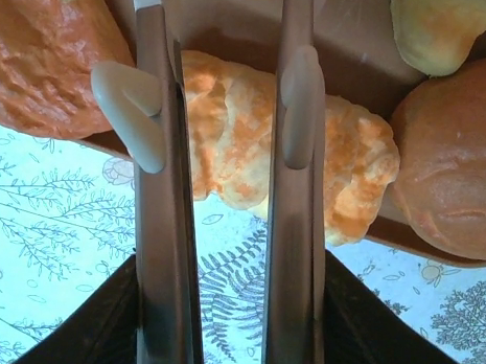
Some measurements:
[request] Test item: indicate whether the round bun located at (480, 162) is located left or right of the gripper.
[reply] Looks like right.
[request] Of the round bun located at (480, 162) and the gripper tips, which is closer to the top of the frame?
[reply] The round bun located at (480, 162) is closer to the top edge than the gripper tips.
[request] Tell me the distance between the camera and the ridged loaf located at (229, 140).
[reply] It's roughly 153 mm from the lens.
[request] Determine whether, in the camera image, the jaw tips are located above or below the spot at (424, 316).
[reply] In the camera image, the jaw tips are above the spot at (424, 316).
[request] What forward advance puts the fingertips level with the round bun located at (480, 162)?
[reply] Roughly 62 mm.
